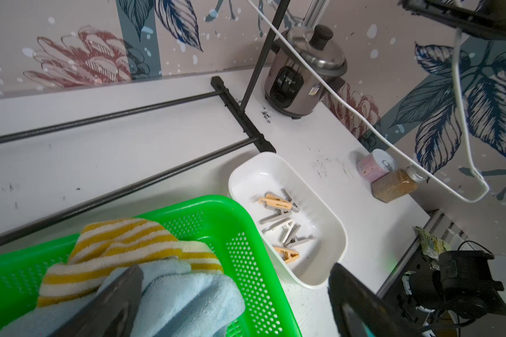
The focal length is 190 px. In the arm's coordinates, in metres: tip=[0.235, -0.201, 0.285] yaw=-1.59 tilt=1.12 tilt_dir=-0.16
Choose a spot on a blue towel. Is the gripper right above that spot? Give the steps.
Blue towel: at (184, 298)
Spot straight below the gripper: (199, 294)
Error right in the picture ≈ -0.016 m
Error up in the picture ≈ -0.004 m
Picture right, in the arm's axes = (cos(yaw), sin(yaw)) = (cos(-1.59), sin(-1.59)) = (-0.019, -1.000)
Picture up, in the arm's axes = (-sin(yaw), cos(yaw)) = (1.000, -0.019)
Move = error right · picture right + error up · picture up = -0.016 · (-0.019, -1.000) + (-0.004) · (1.000, -0.019) = (-0.004, 0.016) m
Goal = tip + move = (0.235, -0.201) + (-0.004, 0.016) = (0.231, -0.185) m
Length of the move = √((-0.004)² + 0.016²) = 0.016 m
Lined up (within 0.02 m)? 0.016 < 0.02, so yes
